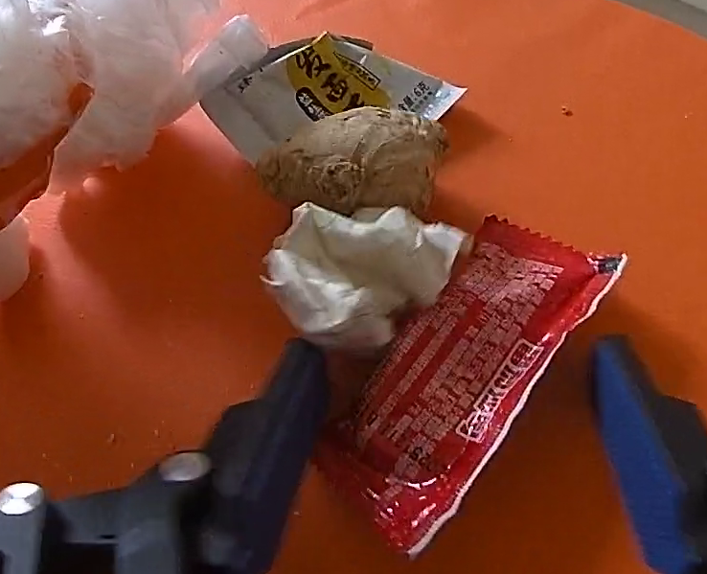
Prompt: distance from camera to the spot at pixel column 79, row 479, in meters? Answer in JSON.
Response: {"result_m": 0.126}

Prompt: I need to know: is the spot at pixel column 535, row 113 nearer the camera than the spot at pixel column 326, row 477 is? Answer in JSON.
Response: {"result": false}

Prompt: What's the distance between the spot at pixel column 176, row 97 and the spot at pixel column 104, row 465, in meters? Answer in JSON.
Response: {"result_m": 0.097}

